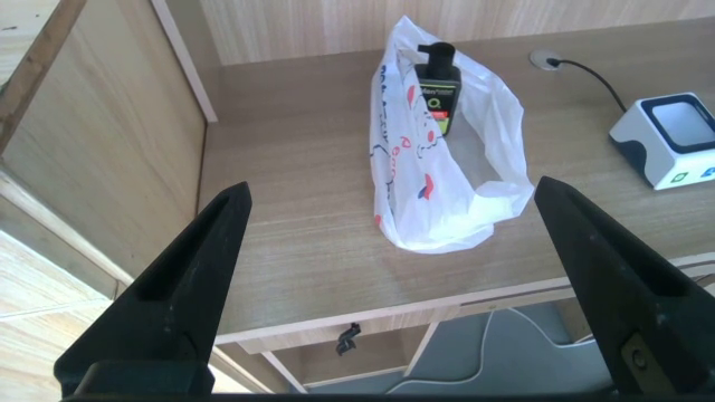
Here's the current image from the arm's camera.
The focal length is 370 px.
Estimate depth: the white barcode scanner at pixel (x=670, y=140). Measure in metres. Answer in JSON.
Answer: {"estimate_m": 0.450}
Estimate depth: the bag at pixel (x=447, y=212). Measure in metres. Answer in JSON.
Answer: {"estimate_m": 0.324}
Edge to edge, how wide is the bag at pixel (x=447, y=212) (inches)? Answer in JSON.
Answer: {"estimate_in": 7.9}
